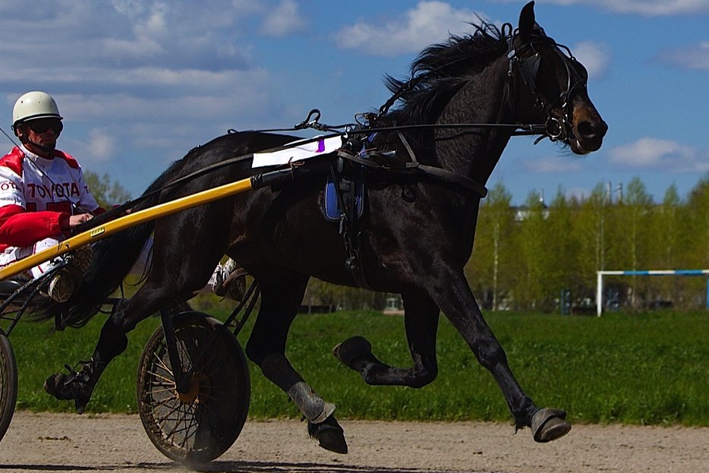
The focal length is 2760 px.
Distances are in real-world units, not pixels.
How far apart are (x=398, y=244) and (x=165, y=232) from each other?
81.0 inches

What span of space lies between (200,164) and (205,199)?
4.30 ft

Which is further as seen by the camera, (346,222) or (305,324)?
(305,324)

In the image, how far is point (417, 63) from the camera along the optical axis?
647 inches

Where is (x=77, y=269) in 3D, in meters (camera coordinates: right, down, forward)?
(-1.71, 0.20, 17.00)

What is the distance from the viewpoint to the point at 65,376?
1710 centimetres

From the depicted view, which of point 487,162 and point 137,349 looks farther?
point 137,349

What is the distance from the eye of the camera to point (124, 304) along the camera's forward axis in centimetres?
1711

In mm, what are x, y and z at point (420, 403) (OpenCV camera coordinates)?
(601, 1512, 24977)

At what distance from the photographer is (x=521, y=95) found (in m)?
15.2

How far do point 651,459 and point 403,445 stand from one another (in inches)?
86.0

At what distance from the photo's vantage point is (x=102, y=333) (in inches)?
674

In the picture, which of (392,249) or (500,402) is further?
(500,402)

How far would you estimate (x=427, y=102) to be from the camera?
15.9 meters

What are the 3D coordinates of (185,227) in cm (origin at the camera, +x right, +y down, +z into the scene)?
(-102, -5, 1660)

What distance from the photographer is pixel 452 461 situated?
18.3 meters

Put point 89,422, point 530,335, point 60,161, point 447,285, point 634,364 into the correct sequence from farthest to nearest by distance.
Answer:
point 530,335
point 634,364
point 89,422
point 60,161
point 447,285

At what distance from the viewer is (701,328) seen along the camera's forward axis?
55573 mm

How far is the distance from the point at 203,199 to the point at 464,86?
64.6 inches

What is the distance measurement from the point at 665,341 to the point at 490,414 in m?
22.2

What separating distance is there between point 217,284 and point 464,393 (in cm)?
859

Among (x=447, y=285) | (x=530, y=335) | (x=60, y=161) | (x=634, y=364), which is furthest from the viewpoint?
(x=530, y=335)

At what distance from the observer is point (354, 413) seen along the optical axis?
24.4 meters
